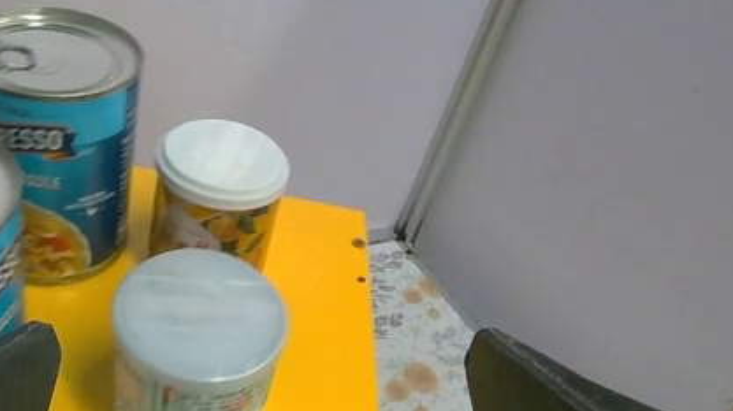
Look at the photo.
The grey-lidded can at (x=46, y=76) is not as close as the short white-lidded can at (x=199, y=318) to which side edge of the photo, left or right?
right
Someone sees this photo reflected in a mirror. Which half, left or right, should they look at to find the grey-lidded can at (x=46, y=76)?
right
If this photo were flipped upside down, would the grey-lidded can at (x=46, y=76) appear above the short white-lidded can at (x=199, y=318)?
no
